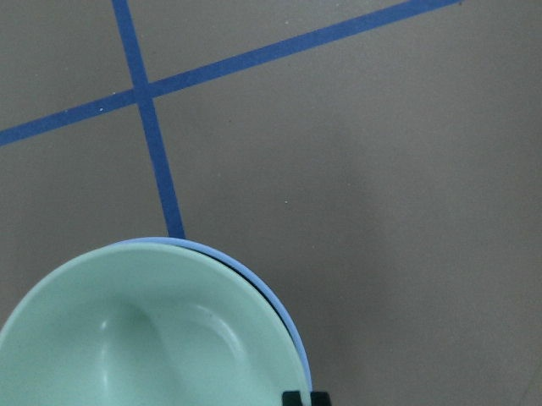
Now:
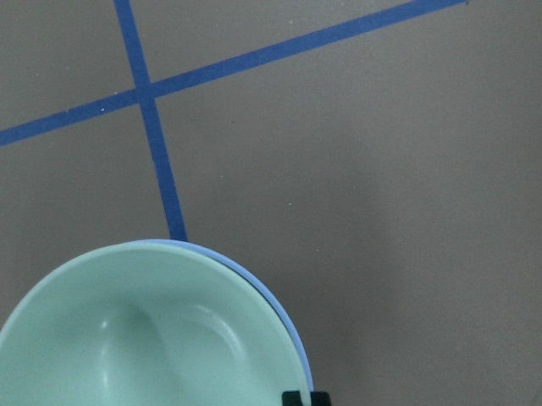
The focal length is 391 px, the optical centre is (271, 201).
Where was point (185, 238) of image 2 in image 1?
[184, 236]
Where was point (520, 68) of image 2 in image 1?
[512, 67]
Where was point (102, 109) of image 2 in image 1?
[101, 109]
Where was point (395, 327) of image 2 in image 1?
[389, 322]
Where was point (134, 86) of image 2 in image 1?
[132, 86]
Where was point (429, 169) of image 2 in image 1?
[423, 167]
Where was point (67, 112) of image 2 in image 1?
[66, 112]
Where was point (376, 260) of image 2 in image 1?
[371, 257]
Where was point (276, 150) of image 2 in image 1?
[273, 149]
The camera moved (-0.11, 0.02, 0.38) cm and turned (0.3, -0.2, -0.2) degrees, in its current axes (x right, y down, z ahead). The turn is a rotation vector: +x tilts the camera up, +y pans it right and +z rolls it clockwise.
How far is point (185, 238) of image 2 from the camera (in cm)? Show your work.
In image 1: (184, 236)
Lens distortion: small
With the camera's turn undone = (184, 236) rotated by (-0.3, 0.2, 0.2) degrees = (185, 238)
Disparity in x = 185 - 185 = 0 px, too small to triangulate
Depth ≈ 23.1 cm
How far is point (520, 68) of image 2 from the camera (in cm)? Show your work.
In image 1: (512, 67)
Lens distortion: small
With the camera's turn undone = (512, 67) rotated by (-0.3, 0.2, 0.2) degrees = (514, 70)
Disparity in x = 514 - 520 = -6 px, too small to triangulate
Depth ≈ 21.9 cm
